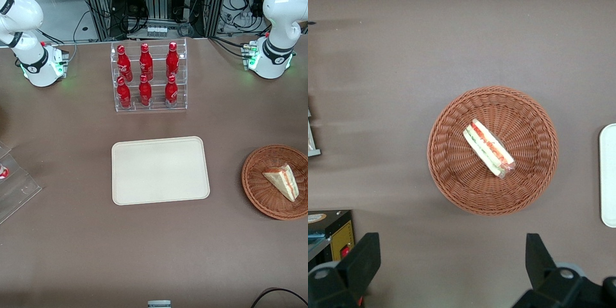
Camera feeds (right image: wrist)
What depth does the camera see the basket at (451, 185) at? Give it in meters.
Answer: The camera is 0.594 meters from the basket at (451, 185).
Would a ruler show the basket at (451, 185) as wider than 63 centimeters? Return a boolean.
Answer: False
